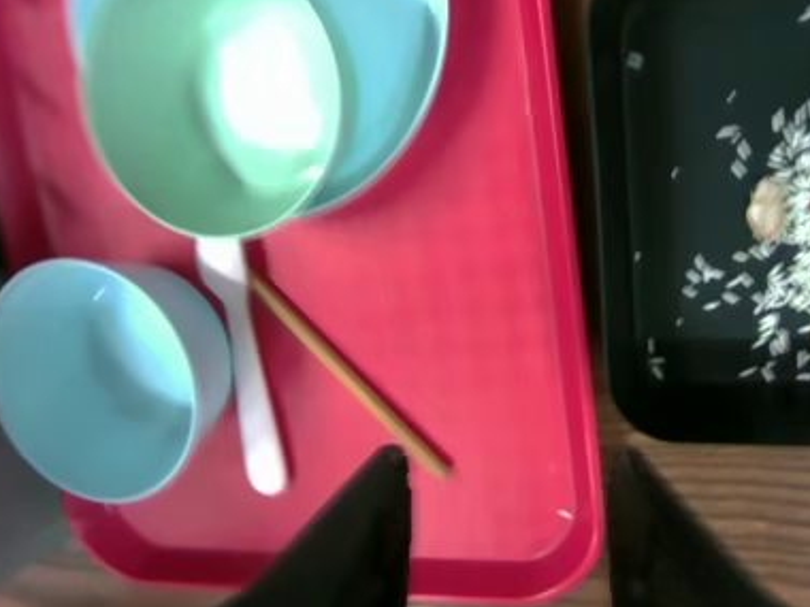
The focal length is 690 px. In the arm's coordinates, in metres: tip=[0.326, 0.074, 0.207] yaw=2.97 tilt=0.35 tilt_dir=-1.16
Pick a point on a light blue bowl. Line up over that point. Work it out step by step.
Light blue bowl: at (109, 365)
Where the gripper would land: (603, 249)
Gap right in the image: about -0.262 m
Gap up in the image: about -0.079 m
Image right, in the arm's axes = (cos(yaw), sin(yaw)) = (cos(2.97), sin(2.97)) = (-0.985, 0.171)
Image up, in the arm's axes = (-sin(yaw), cos(yaw)) = (-0.171, -0.985)
Move = gap right * image right + gap up * image up = -0.262 * (-0.985, 0.171) + (-0.079) * (-0.171, -0.985) = (0.272, 0.033) m
New position = tip + move = (0.326, 0.074) + (0.272, 0.033) = (0.598, 0.107) m
Length of the move = sqrt(0.272^2 + 0.033^2) = 0.274 m
Already lined up (within 0.02 m)? 0.274 >= 0.02, so no
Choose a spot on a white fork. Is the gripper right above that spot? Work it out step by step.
White fork: at (222, 260)
Where the gripper would land: (603, 249)
Gap right in the image: about -0.184 m
Gap up in the image: about -0.017 m
Image right, in the arm's axes = (cos(yaw), sin(yaw)) = (cos(2.97), sin(2.97)) = (-0.985, 0.171)
Image up, in the arm's axes = (-sin(yaw), cos(yaw)) = (-0.171, -0.985)
Move = gap right * image right + gap up * image up = -0.184 * (-0.985, 0.171) + (-0.017) * (-0.171, -0.985) = (0.184, -0.015) m
New position = tip + move = (0.326, 0.074) + (0.184, -0.015) = (0.510, 0.059) m
Length of the move = sqrt(0.184^2 + (-0.015)^2) = 0.185 m
Lined up (within 0.02 m)? 0.185 >= 0.02, so no
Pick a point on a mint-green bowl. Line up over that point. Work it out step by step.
Mint-green bowl: at (207, 52)
Where the gripper would land: (603, 249)
Gap right in the image: about -0.188 m
Gap up in the image: about 0.083 m
Image right, in the arm's axes = (cos(yaw), sin(yaw)) = (cos(2.97), sin(2.97)) = (-0.985, 0.171)
Image up, in the arm's axes = (-sin(yaw), cos(yaw)) = (-0.171, -0.985)
Move = gap right * image right + gap up * image up = -0.188 * (-0.985, 0.171) + 0.083 * (-0.171, -0.985) = (0.171, -0.114) m
New position = tip + move = (0.326, 0.074) + (0.171, -0.114) = (0.497, -0.040) m
Length of the move = sqrt(0.171^2 + (-0.114)^2) = 0.206 m
Already lined up (within 0.02 m)? 0.206 >= 0.02, so no
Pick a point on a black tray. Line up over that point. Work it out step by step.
Black tray: at (700, 35)
Where the gripper would land: (603, 249)
Gap right in the image: about 0.035 m
Gap up in the image: about 0.086 m
Image right, in the arm's axes = (cos(yaw), sin(yaw)) = (cos(2.97), sin(2.97)) = (-0.985, 0.171)
Image up, in the arm's axes = (-sin(yaw), cos(yaw)) = (-0.171, -0.985)
Move = gap right * image right + gap up * image up = 0.035 * (-0.985, 0.171) + 0.086 * (-0.171, -0.985) = (-0.049, -0.079) m
New position = tip + move = (0.326, 0.074) + (-0.049, -0.079) = (0.277, -0.005) m
Length of the move = sqrt((-0.049)^2 + (-0.079)^2) = 0.093 m
Already lined up (within 0.02 m)? 0.093 >= 0.02, so no
